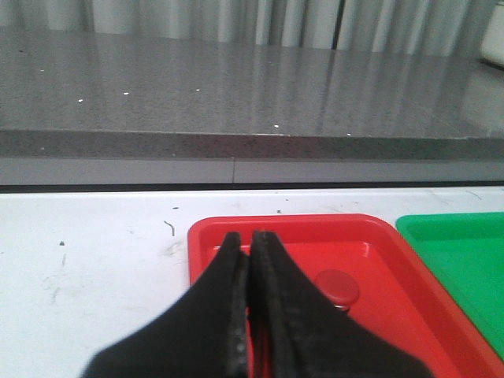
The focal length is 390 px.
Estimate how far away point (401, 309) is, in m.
0.416
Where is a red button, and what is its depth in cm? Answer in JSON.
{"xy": [339, 285], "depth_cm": 33.2}
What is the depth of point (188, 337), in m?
0.066
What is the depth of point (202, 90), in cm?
72.9
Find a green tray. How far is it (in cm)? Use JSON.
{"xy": [461, 246], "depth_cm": 52.7}
